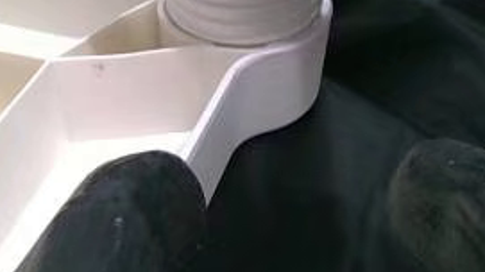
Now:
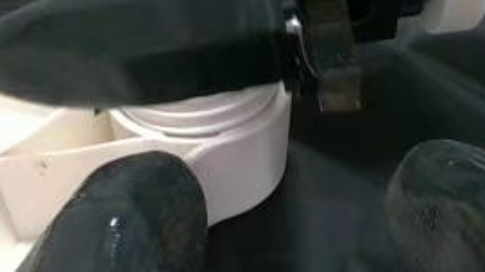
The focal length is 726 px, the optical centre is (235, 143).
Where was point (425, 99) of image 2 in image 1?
[452, 50]
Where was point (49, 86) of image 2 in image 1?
moved
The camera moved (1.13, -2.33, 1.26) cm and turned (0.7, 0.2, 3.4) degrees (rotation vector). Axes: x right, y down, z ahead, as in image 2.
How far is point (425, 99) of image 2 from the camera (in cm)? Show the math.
Same point in image 1: (452, 50)
Lens distortion: small
With the camera's turn undone = (452, 50) rotated by (-0.7, -0.2, -3.4) degrees = (443, 46)
Parallax in y = 46 − 99 = -53 px
Pixels from centre = 46 − 143 = -97 px
Depth = (focal length × move down − pixels from centre × move ahead) / parallax = (726 × (-2.33) − (-97) × 1.26) / (-53) = (-1691.58 − (-122.22)) / (-53) = -1569.36 / (-53) = 29.6 cm
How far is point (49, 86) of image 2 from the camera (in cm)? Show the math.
Same point in image 1: it moved, so can't triangulate
Depth ≈ 15.4 cm
